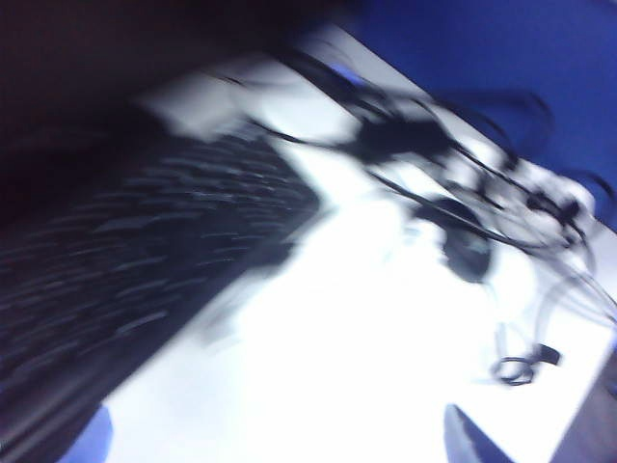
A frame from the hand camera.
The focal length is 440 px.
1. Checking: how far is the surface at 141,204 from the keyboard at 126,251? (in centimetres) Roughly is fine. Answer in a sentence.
The segment joining the surface at 141,204 and the keyboard at 126,251 has a length of 5 centimetres.
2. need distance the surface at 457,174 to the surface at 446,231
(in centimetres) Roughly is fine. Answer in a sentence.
In the real scene, the surface at 457,174 and the surface at 446,231 are separated by 12 centimetres, point to point.
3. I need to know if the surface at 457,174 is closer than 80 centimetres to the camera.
Yes
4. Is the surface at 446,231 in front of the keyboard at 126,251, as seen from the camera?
No
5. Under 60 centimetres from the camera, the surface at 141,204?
Yes
